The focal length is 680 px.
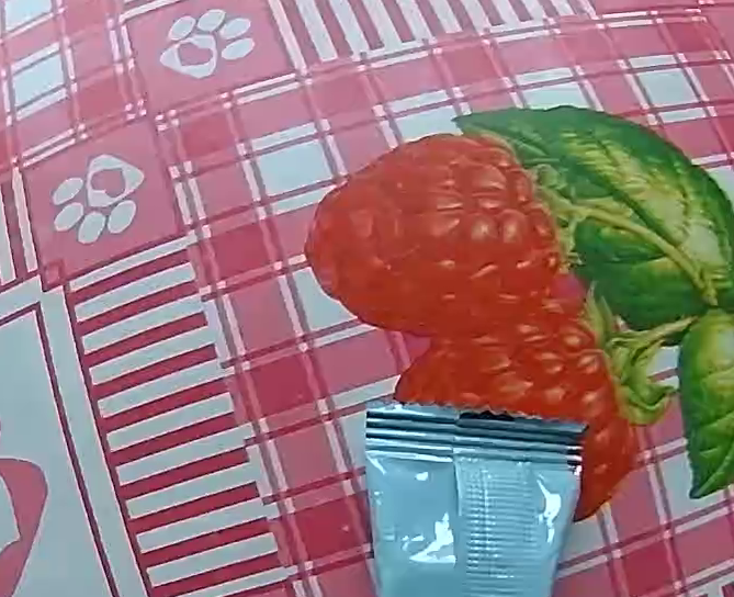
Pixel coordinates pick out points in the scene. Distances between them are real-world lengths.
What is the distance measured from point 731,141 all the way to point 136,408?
136 mm

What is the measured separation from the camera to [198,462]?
115mm

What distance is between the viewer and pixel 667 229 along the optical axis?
0.417 feet

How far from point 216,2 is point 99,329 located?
0.077 m

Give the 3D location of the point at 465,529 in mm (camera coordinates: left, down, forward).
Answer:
(-16, 35, 100)

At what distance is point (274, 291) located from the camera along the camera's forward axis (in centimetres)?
12.3

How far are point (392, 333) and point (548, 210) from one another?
39 millimetres

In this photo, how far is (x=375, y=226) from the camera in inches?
4.96

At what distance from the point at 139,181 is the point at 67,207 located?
0.052 feet

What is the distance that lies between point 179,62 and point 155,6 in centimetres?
1.9

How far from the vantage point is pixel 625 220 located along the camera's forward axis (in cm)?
12.7

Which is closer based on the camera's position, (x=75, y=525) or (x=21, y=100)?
(x=75, y=525)

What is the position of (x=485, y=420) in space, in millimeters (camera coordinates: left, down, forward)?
(-19, 19, 105)

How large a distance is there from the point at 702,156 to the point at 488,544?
9.4 cm

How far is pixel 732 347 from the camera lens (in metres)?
0.122

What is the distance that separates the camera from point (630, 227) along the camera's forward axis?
127 mm

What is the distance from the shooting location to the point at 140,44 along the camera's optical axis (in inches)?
5.39

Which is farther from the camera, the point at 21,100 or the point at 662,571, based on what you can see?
the point at 21,100

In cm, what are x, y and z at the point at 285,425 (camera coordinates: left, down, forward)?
(1.4, 2.2, 11.7)

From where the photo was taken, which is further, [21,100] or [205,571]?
[21,100]

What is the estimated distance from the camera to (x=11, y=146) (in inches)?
5.19
